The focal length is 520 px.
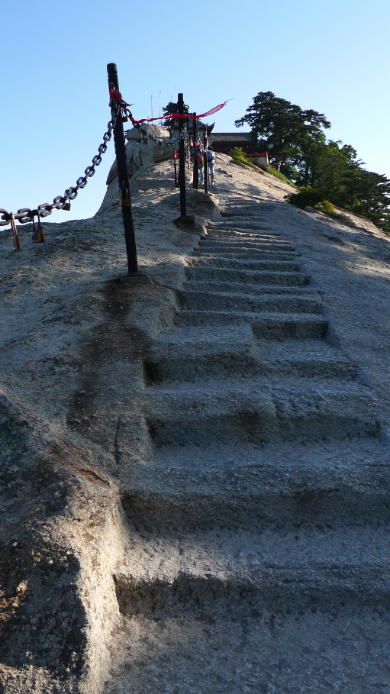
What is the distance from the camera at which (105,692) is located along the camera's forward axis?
217cm

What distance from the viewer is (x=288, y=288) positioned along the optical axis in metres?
6.01

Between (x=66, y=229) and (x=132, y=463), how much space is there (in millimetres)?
5267

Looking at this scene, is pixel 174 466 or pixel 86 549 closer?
pixel 86 549

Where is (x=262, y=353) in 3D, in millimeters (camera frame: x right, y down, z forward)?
(605, 62, 4607)

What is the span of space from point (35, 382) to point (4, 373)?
31cm

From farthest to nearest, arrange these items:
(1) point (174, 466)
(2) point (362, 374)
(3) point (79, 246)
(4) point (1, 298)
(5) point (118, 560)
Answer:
(3) point (79, 246) > (4) point (1, 298) > (2) point (362, 374) > (1) point (174, 466) > (5) point (118, 560)

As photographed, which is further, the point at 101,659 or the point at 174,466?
the point at 174,466

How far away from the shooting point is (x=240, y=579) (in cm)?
267

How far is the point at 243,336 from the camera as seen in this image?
15.3 ft

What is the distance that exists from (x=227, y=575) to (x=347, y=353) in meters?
2.59

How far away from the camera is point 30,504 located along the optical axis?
2.70 metres

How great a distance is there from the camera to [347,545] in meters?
2.95

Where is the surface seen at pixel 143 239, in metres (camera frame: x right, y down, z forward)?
(-0.74, -1.55, 7.52)

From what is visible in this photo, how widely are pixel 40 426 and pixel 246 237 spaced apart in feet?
19.0

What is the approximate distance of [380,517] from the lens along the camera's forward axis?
3156 millimetres

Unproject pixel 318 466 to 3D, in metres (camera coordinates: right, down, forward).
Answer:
(0.80, 0.77, 3.31)

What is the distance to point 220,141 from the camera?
38710 mm

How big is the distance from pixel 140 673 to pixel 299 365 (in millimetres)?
2783

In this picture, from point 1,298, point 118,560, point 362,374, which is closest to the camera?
point 118,560

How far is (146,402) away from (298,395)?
1.16m

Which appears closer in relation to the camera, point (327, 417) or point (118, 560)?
point (118, 560)

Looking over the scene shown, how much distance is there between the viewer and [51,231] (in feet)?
24.9
